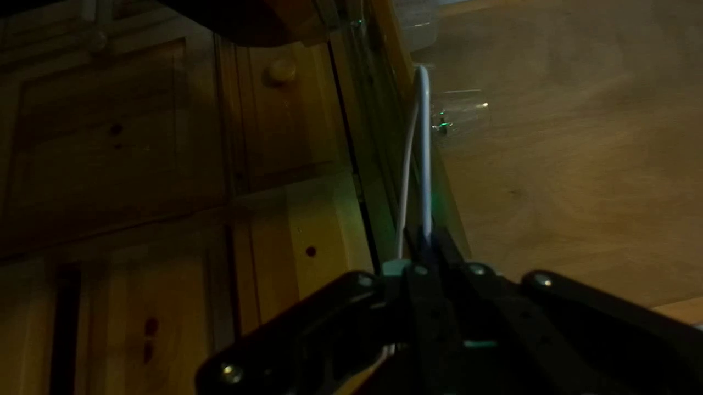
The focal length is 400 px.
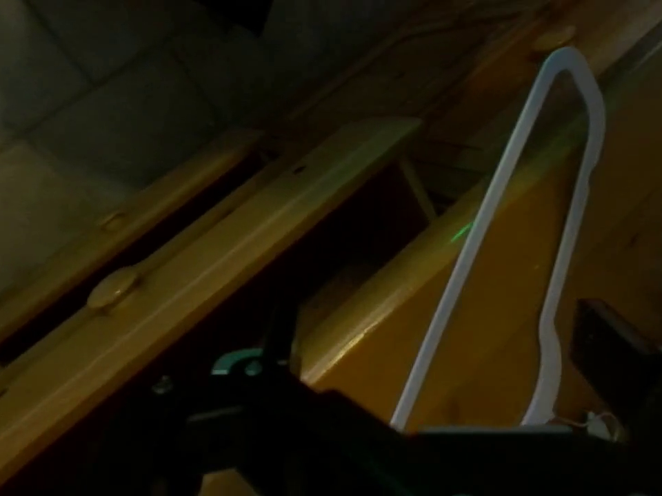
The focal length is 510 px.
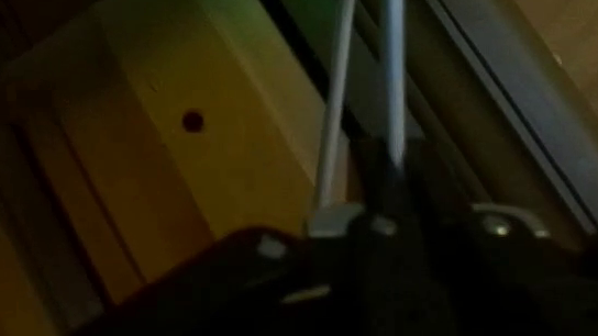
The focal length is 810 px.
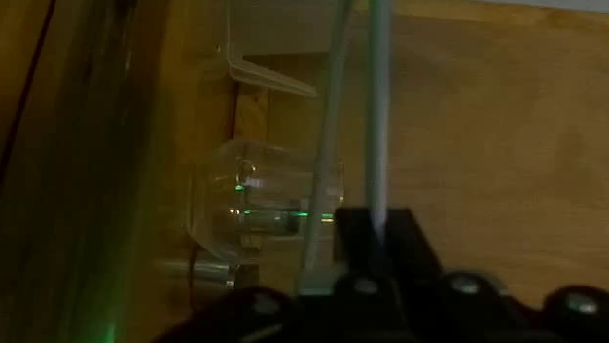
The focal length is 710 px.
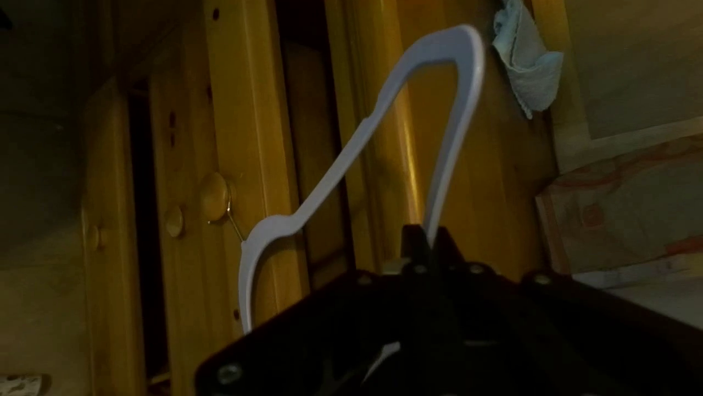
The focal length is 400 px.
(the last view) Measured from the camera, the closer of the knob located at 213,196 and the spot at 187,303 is the knob located at 213,196.
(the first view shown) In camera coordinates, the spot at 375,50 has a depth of 59.0 cm.
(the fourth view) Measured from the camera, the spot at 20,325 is 36.5 cm away.
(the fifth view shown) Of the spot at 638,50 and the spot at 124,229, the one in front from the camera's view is the spot at 638,50.
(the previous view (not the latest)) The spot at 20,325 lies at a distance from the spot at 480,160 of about 64.2 cm.
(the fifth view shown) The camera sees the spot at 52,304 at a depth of 82.7 cm.
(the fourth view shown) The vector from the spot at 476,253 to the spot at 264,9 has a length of 36.1 cm.
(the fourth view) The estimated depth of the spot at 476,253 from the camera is 82.2 cm.
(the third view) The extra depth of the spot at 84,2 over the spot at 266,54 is 10.7 cm.
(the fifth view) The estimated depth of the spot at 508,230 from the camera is 40.0 cm.
